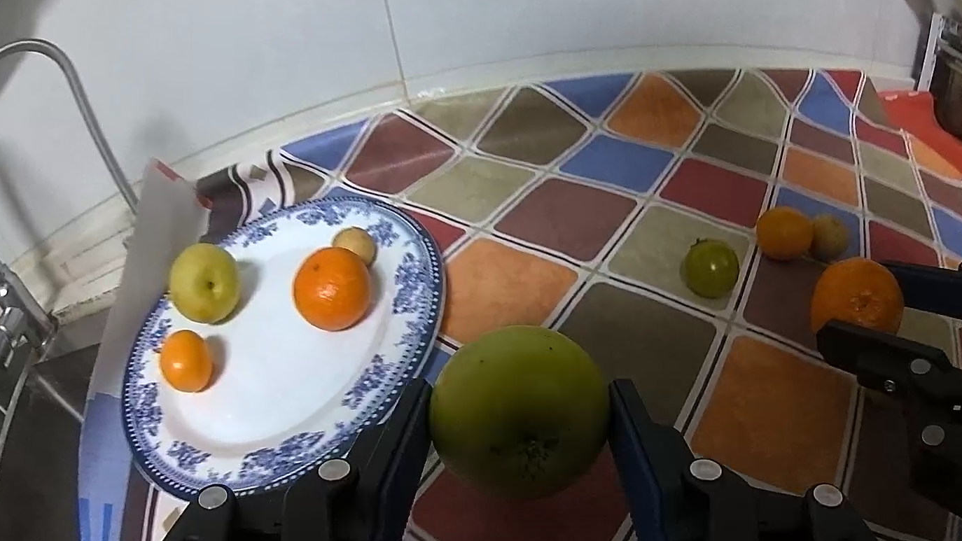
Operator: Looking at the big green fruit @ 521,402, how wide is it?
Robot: 4.5 cm
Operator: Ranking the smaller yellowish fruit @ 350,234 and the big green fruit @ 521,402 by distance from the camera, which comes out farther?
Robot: the smaller yellowish fruit
